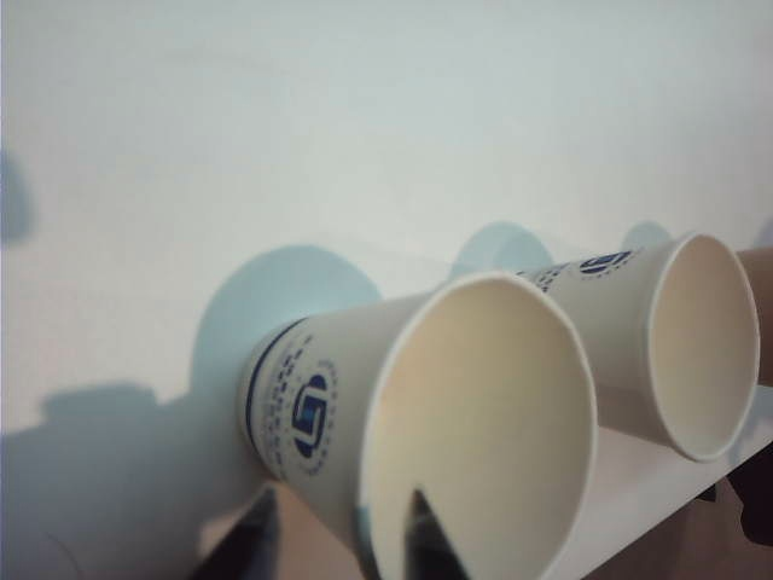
<question>Quick one: is the cup at x=664, y=317 leftward of the tool tip?
A) No
B) Yes</question>
<answer>A) No</answer>
<question>how far ahead of the gripper tips is the cup at x=664, y=317 along its axis
A) 39.1 cm
B) 17.9 cm
C) 26.4 cm
D) 12.1 cm</question>
<answer>D) 12.1 cm</answer>
